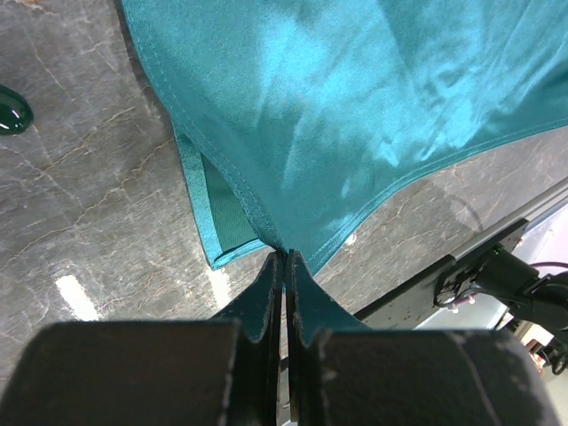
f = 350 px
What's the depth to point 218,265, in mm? Around 203 millimetres.
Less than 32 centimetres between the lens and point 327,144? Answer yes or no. Yes.
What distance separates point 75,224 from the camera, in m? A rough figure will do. Around 0.14 metres.
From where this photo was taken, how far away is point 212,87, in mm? Around 147 millimetres.
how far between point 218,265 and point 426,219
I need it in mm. Around 216 millimetres.
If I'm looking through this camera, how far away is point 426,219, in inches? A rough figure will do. Around 13 inches.
